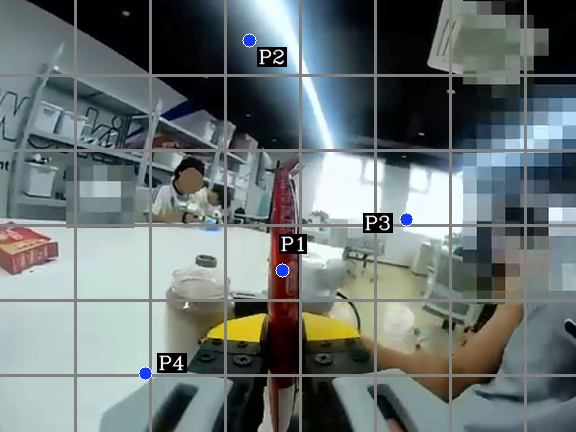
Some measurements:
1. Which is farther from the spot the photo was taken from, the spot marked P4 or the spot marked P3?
The spot marked P3
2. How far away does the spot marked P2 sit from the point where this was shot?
2.03 m
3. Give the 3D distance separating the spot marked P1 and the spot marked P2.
2.72 m
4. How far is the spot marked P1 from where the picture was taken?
0.10 m
